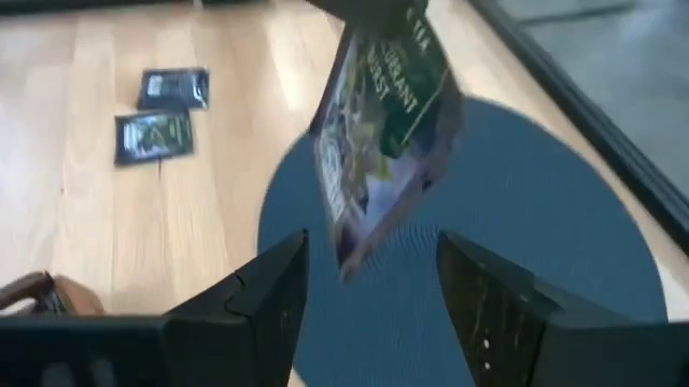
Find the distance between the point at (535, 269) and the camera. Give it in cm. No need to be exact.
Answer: 32 cm.
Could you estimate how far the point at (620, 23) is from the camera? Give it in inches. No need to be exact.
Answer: 83 in.
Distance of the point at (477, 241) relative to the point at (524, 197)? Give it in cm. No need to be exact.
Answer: 8 cm.
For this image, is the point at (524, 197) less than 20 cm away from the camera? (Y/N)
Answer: N.
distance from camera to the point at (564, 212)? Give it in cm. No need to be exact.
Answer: 36 cm.
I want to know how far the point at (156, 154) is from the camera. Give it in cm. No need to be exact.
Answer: 36 cm.
